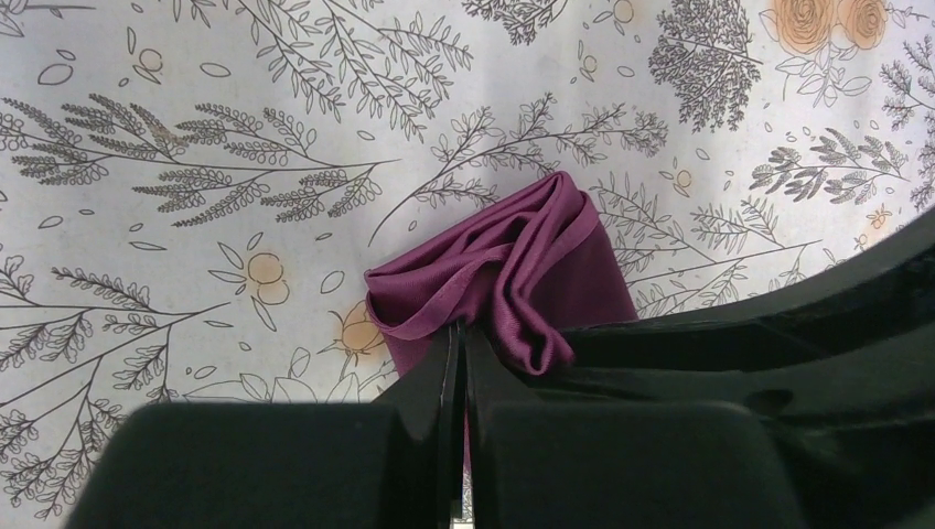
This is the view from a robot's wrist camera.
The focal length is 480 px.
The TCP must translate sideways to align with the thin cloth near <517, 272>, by 0.017 m to the right.
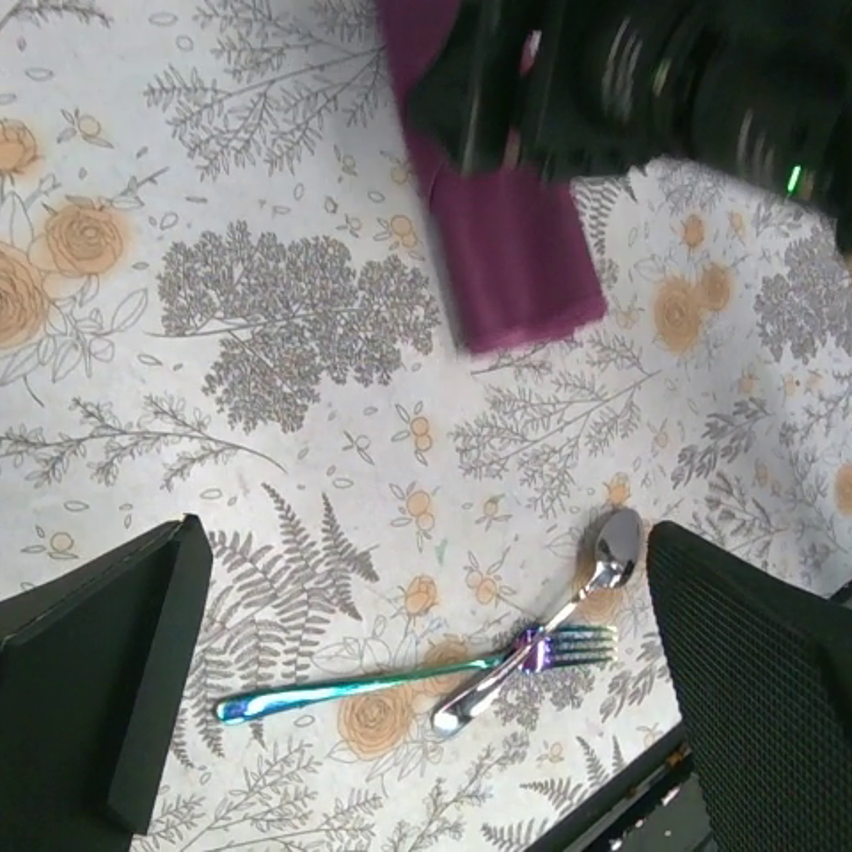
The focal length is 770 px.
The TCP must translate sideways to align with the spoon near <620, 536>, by 0.108 m to the right.
